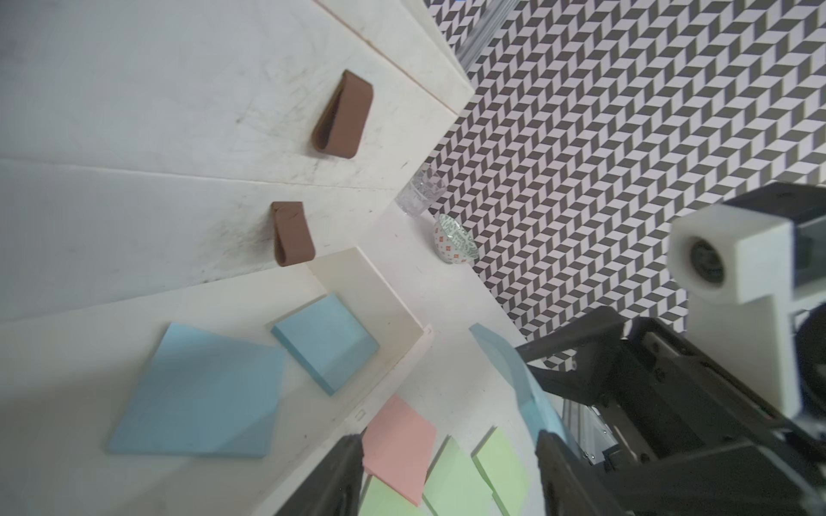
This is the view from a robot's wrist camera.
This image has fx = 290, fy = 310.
### So is the light blue note located at column 204, row 398 left of the fingers, or right of them? Format: JSON
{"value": "left"}

### Does the TCP fall short of the light blue note located at column 204, row 398 after 6 cm along its heading? Format: JSON
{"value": true}

